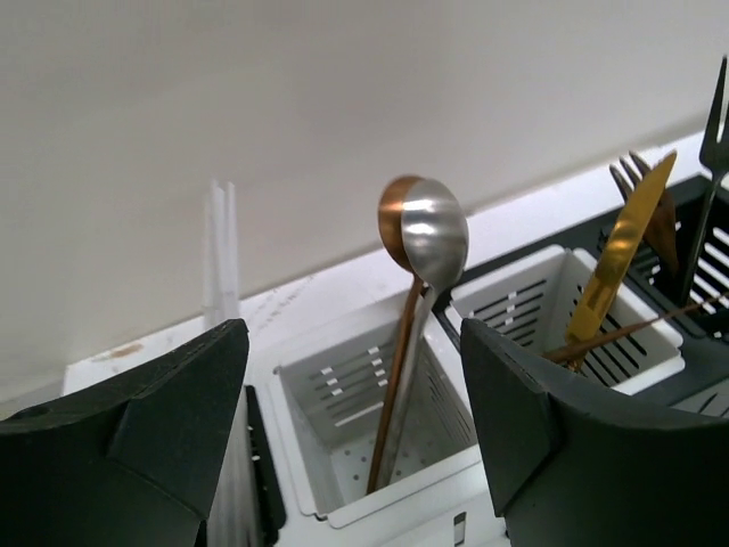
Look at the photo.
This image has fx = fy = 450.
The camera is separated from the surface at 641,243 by 9.8in.
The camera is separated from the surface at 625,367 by 9.0in.
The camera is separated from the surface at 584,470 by 2.5in.
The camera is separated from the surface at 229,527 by 8.7in.
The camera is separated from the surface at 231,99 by 11.9in.
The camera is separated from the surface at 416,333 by 8.8in.
